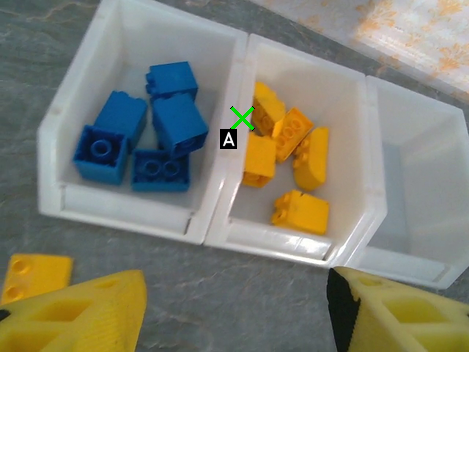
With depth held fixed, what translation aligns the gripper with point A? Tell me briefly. 5mm to the right and 16mm up should do it.
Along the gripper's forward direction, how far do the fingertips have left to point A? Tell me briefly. I'd say 147mm.
